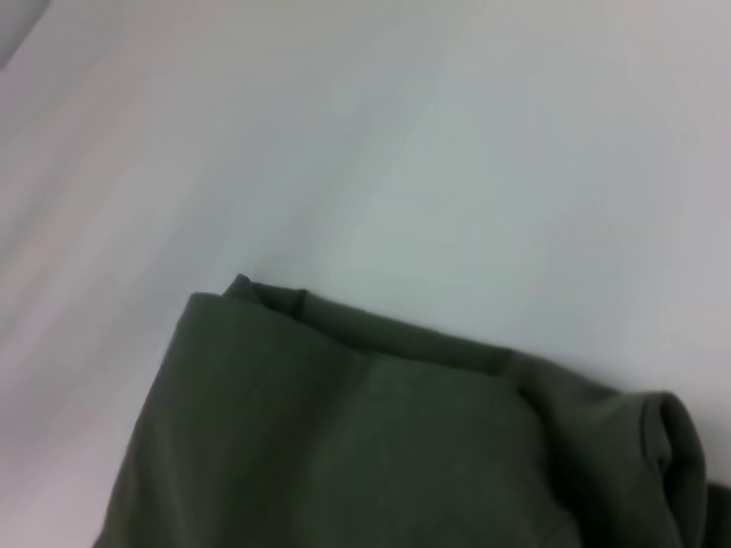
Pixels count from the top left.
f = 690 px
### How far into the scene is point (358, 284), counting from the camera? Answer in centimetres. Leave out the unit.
35

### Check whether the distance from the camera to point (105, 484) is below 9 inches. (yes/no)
no

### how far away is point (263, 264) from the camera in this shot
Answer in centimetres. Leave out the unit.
39

